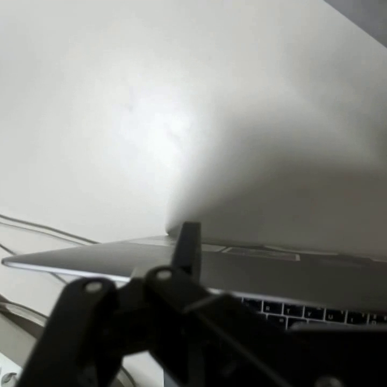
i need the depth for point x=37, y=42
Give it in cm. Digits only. 37.0
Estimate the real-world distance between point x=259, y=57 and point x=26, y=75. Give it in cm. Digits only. 21.7
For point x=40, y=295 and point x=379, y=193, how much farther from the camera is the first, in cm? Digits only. 14.0
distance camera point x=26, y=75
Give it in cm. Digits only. 38.3
